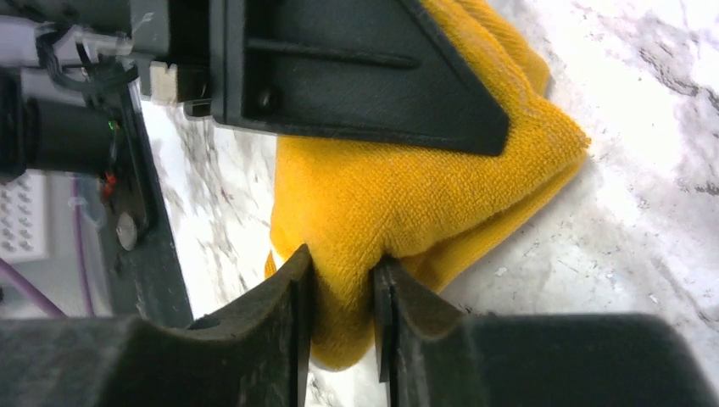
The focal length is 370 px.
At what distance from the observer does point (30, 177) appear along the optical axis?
1.449 ft

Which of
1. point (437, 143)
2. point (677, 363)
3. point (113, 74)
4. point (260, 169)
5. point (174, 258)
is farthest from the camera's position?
point (113, 74)

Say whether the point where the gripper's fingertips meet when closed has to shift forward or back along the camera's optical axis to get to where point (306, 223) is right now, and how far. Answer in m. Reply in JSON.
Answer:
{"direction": "back", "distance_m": 0.024}

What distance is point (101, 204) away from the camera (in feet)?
1.175

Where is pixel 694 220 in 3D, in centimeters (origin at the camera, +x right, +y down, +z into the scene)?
(9.9, 0.4, 10.8)

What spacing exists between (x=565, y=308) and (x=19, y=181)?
57.6 centimetres

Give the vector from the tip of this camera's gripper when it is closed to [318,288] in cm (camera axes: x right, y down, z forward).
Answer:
(-0.8, 0.9, -2.8)

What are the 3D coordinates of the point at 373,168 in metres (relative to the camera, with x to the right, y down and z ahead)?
(0.003, -0.012, 0.115)

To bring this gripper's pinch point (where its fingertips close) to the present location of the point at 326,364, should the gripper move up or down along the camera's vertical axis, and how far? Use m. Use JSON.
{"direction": "down", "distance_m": 0.037}

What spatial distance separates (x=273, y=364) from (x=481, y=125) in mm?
85

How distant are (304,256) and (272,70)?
0.059 meters

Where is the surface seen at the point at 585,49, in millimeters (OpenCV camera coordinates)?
(77, -54, 125)

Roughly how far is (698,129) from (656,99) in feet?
0.047

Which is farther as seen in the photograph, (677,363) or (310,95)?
(310,95)

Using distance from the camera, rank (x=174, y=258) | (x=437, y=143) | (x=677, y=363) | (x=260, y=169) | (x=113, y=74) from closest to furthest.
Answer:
(x=677, y=363)
(x=437, y=143)
(x=260, y=169)
(x=174, y=258)
(x=113, y=74)

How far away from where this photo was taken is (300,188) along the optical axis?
0.129 meters

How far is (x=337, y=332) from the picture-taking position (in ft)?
0.400

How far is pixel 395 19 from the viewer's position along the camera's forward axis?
102mm

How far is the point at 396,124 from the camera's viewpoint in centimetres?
11.0

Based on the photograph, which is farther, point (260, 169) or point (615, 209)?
point (260, 169)

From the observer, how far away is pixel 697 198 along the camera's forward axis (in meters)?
0.108

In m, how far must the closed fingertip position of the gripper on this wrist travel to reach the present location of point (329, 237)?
0.034

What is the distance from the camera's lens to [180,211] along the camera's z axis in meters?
0.280

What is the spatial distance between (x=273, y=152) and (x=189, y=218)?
10.2 centimetres

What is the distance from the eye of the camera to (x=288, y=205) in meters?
0.137

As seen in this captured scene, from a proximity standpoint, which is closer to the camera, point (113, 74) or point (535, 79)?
point (535, 79)
